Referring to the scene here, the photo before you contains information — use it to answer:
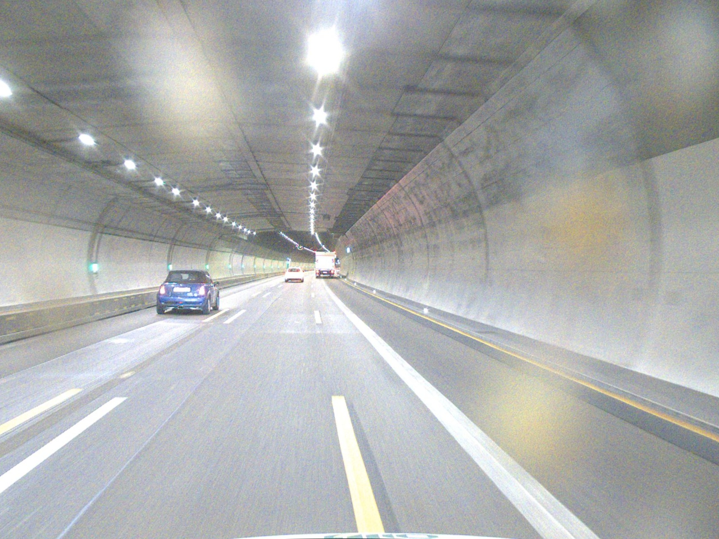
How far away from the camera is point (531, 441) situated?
21.4ft

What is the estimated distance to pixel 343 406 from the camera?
7.99 metres

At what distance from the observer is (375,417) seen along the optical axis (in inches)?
295

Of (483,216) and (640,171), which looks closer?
(640,171)

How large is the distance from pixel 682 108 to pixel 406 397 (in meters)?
5.02

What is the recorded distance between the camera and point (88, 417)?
721 cm

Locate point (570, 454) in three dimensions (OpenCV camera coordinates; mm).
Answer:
(1761, 1471, 6101)

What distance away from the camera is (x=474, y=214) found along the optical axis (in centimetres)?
2150

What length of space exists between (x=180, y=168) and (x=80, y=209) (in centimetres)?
677

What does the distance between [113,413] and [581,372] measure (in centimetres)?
658

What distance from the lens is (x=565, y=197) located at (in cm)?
1419

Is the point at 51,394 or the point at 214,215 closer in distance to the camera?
the point at 51,394

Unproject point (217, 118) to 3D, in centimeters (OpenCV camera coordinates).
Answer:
(-382, -385, 1937)

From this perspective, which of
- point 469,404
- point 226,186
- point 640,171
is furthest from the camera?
point 226,186

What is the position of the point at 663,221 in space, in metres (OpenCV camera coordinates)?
(4.35, -0.66, 10.46)

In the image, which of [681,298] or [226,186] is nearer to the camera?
[681,298]

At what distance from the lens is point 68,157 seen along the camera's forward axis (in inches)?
900

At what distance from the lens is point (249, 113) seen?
1871cm

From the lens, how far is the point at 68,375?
33.1ft

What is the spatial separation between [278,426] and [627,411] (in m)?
3.83

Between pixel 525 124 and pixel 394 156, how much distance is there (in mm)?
9927

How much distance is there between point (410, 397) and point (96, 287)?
30.7m

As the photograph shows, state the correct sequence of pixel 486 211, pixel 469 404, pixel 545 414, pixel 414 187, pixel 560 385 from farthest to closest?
pixel 414 187
pixel 486 211
pixel 560 385
pixel 469 404
pixel 545 414
